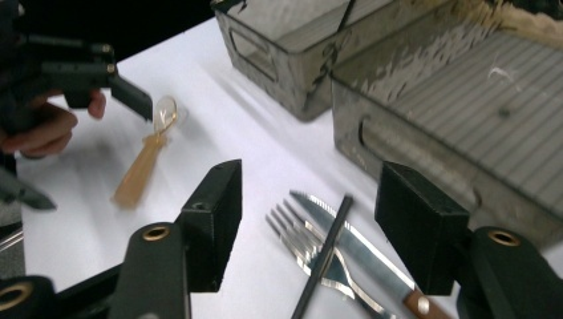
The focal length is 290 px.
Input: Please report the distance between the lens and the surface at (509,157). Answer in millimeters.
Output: roughly 217 millimeters
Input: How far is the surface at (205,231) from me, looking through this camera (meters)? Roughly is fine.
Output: roughly 0.07 meters
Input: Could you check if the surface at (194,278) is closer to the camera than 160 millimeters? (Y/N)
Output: Y
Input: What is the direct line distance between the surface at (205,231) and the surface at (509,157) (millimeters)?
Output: roughly 243 millimeters
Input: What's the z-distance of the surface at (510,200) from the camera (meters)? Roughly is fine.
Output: roughly 0.13 meters
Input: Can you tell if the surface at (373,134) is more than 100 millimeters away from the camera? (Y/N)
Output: Y
